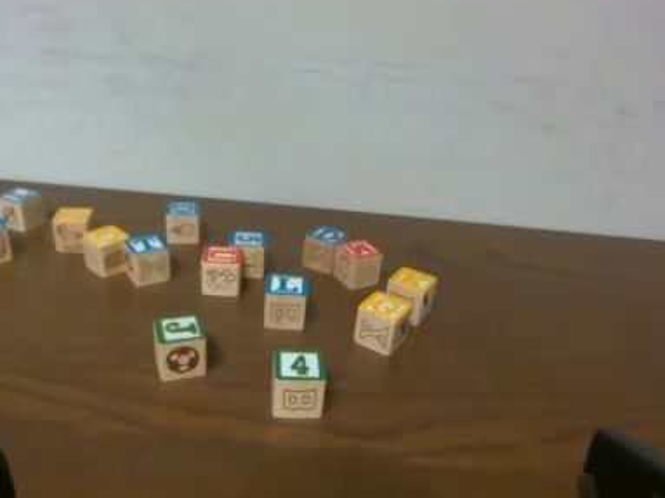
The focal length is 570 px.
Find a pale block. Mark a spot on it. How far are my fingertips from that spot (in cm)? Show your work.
Where the fingertips would meet: pixel (285, 492), depth ≈ 9.5 cm
Pale block: pixel (386, 307), depth ≈ 39.7 cm
Ahead = object depth − fingertip depth = 39.7 − 9.5 = 30.2 cm
Right of the fingertips ≈ 7.1 cm
Down from the fingertips ≈ -1.9 cm
Total distance = √(ahead² + right² + down²) = √(30.2² + 7.1² + (-1.9)²) = 31.1 cm
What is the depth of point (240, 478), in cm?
30.2
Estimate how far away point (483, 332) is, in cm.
43.5
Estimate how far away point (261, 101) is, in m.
0.571
